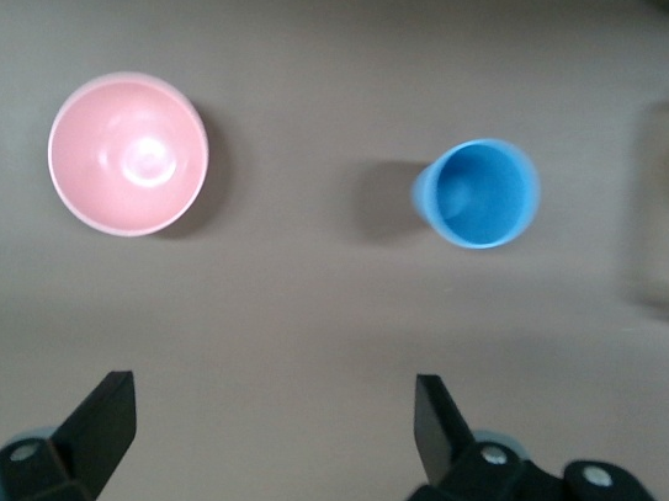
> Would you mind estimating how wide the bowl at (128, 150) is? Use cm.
About 13.7 centimetres.
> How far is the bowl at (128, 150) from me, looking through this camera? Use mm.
Approximately 451 millimetres.
